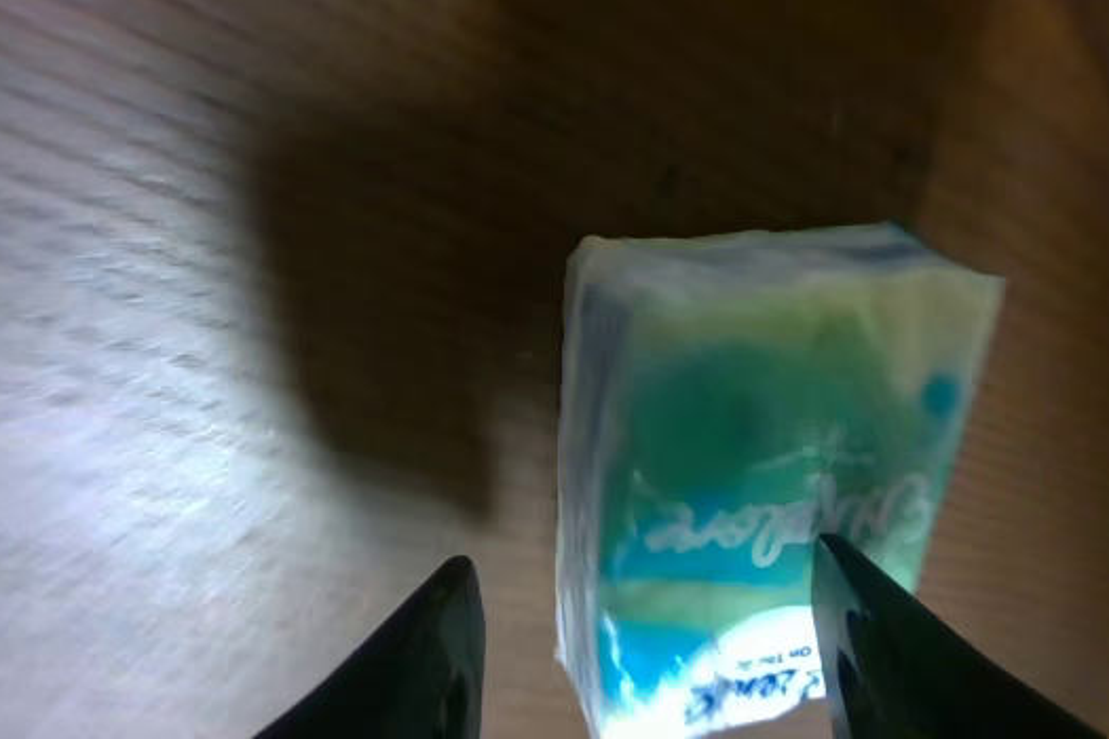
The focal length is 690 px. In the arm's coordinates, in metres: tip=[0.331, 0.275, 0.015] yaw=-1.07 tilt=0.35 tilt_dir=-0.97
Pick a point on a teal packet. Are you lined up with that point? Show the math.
Teal packet: pixel (776, 351)
Going straight down, the gripper lands at: (626, 607)
Error right in the image ≈ 0.017 m
Error up in the image ≈ 0.039 m
Image right, in the arm's axes = (cos(yaw), sin(yaw)) = (cos(-1.07), sin(-1.07)) = (0.480, -0.877)
Image up, in the arm's axes = (-sin(yaw), cos(yaw)) = (0.877, 0.480)
Move = error right × image right + error up × image up = 0.017 × (0.480, -0.877) + 0.039 × (0.877, 0.480) = (0.042, 0.004) m
Goal = tip + move = (0.331, 0.275) + (0.042, 0.004) = (0.373, 0.279) m
Distance to move = √(0.042² + 0.004²) = 0.042 m
Lined up (within 0.02 m)? 0.042 ≥ 0.02, so no
